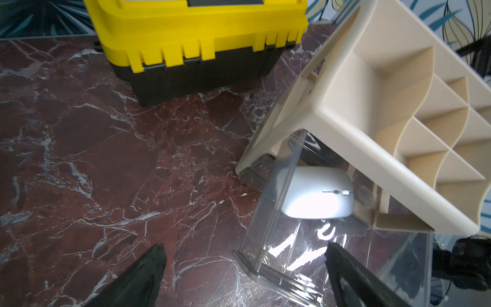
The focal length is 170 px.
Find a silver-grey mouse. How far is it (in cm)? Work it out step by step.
Location: (319, 194)
Edges: (316, 219), (319, 166)
Size in the image = √((319 − 316)² + (219 − 166)²) = 53 px
Actual size ≈ 5.9 cm
Distance = focal length × actual size ÷ size in the image = 170 × 5.9 ÷ 53 = 18.9 cm
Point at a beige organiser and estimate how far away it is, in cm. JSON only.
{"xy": [394, 103], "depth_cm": 19.8}
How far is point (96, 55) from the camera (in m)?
0.345
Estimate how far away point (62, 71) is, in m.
0.316
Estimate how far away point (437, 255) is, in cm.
41.9
